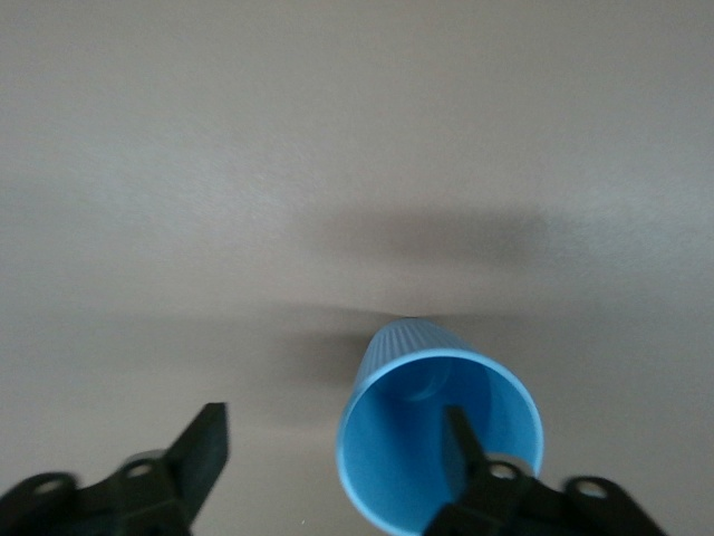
Question: Please determine whether pixel x=490, y=431 is closer to the camera than pixel x=658, y=281.
Answer: yes

Question: Camera-to-pixel x=520, y=271 range? (Unit: inches)
Answer: 10.4 in

Question: Tell me the distance from the viewpoint to pixel x=277, y=392. (Unit: inches)
Answer: 10.8 in

Question: Estimate depth: pixel x=71, y=181. (Unit: inches)
Answer: 10.0 in

Question: What's the 3D distance pixel x=490, y=431 to pixel x=71, y=181? (Unit: inches)
Answer: 10.6 in

